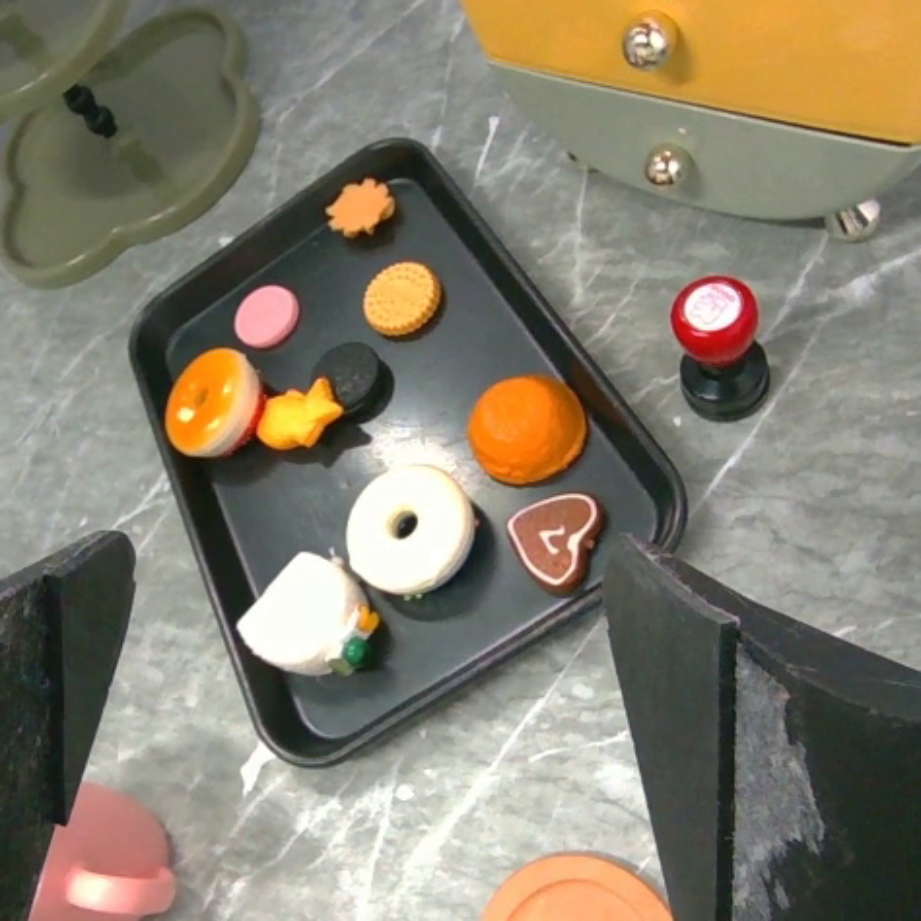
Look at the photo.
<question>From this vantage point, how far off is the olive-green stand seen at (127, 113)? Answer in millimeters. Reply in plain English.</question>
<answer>The olive-green stand seen at (127, 113) lies at roughly 709 millimeters from the camera.</answer>
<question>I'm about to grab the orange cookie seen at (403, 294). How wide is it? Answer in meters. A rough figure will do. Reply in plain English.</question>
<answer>In reality, the orange cookie seen at (403, 294) is 0.05 meters wide.</answer>
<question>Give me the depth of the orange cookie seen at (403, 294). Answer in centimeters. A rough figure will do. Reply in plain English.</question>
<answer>Along the camera's viewing axis, the orange cookie seen at (403, 294) is 51 centimeters out.</answer>
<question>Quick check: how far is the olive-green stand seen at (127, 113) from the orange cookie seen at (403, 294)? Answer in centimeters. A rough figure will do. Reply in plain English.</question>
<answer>The Euclidean distance from the olive-green stand seen at (127, 113) to the orange cookie seen at (403, 294) measures 36 centimeters.</answer>
